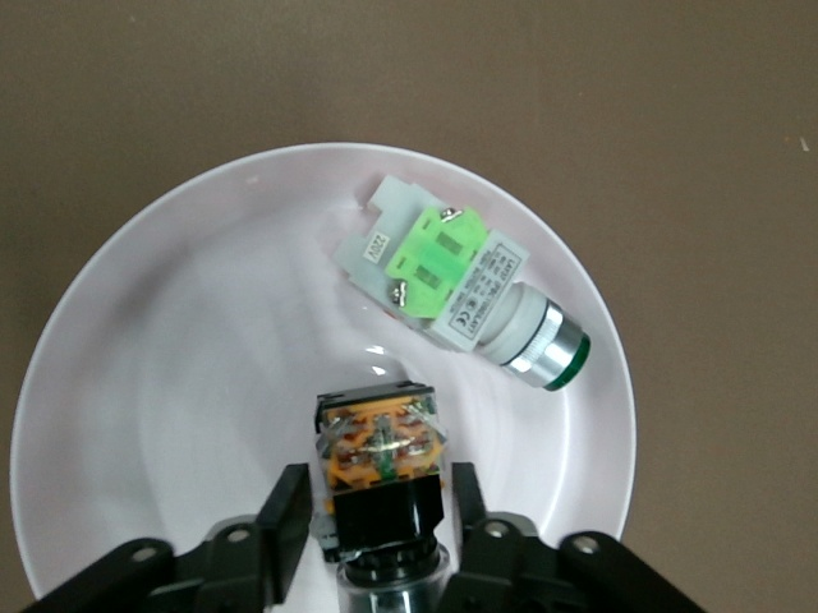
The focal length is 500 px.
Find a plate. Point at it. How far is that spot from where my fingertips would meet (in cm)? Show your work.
Where the fingertips would meet: pixel (379, 488), depth ≈ 16.4 cm
Plate: pixel (188, 351), depth ≈ 15.0 cm
Forward = object depth - fingertip depth = 15.0 - 16.4 = -1.4 cm
Right of the fingertips ≈ -5.7 cm
Down from the fingertips ≈ -4.7 cm
Total distance = √(forward² + right² + down²) = √((-1.4)² + (-5.7)² + (-4.7)²) = 7.5 cm
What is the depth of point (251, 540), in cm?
11.3
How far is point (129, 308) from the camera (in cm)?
14.3
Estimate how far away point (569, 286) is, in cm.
16.3
